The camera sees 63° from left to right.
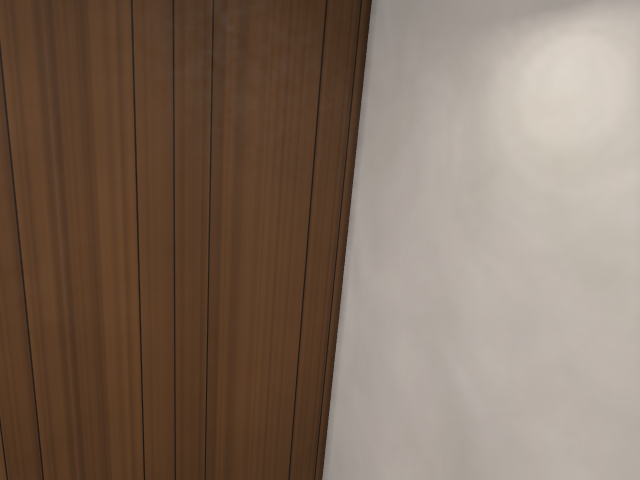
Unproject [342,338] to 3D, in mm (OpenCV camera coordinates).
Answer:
(74, 323, 1711)

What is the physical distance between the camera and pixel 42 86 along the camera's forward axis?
1.30 metres

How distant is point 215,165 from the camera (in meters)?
1.47

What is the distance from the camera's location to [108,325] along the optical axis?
1538 millimetres

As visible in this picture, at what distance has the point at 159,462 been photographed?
5.694 feet

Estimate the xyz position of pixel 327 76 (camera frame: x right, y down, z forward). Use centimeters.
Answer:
(2.1, -46.4, 147.8)

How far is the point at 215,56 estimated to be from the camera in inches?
54.40

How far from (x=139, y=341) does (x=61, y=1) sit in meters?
0.94

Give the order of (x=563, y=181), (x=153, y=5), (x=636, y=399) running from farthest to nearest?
(x=153, y=5), (x=563, y=181), (x=636, y=399)

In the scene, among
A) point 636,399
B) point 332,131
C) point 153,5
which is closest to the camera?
point 636,399

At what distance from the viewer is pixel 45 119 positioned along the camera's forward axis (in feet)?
4.34

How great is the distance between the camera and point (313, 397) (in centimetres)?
181.9

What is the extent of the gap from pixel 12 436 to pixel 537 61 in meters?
1.71

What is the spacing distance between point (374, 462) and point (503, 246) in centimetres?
84.6

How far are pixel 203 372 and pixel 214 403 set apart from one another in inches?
4.98

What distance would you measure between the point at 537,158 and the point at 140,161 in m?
1.03

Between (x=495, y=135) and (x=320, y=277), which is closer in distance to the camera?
(x=495, y=135)

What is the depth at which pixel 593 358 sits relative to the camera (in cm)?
69.9

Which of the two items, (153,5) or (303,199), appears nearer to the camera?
(153,5)

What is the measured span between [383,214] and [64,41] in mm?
904

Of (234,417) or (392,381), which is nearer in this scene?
(392,381)

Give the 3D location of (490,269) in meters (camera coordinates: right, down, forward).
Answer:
(0.302, 0.052, 0.922)

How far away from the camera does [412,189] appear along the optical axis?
121.3 cm
